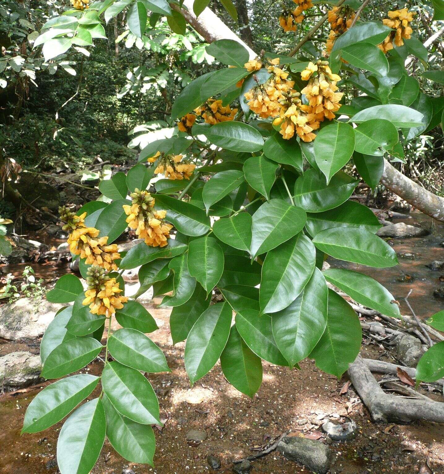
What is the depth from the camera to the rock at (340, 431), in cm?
221.1
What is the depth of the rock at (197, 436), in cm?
225.0
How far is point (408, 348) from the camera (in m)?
2.963
